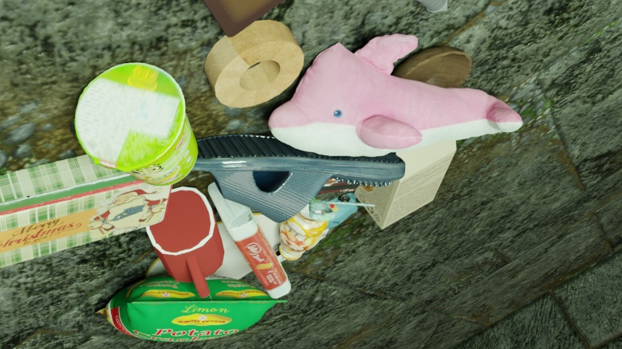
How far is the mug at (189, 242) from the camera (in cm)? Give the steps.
Opposite edges: (166, 206), (209, 292)
Physical size ≈ 11.5 cm
Size in pixels = √((209 - 166)² + (292 - 206)²) = 96 px
Focal length ≈ 730 px
Depth = focal length × physical size / size in pixels = 730 × 11.5 / 96 = 87.4 cm
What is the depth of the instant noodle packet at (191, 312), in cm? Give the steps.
Opposite edges: (116, 293), (284, 302)
Physical size ≈ 22.8 cm
Size in pixels = √((284 - 116)² + (302 - 293)²) = 168 px
Depth = focal length × physical size / size in pixels = 730 × 22.8 / 168 = 99.1 cm
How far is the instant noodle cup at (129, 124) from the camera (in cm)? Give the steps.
Opposite edges: (74, 129), (192, 129)
Physical size ≈ 10.9 cm
Size in pixels = 192 - 74 = 118 px
Depth = focal length × physical size / size in pixels = 730 × 10.9 / 118 = 67.4 cm
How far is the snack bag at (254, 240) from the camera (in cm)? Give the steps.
Opposite edges: (215, 183), (281, 297)
Physical size ≈ 17.4 cm
Size in pixels = √((281 - 215)² + (297 - 183)²) = 132 px
Depth = focal length × physical size / size in pixels = 730 × 17.4 / 132 = 96.2 cm
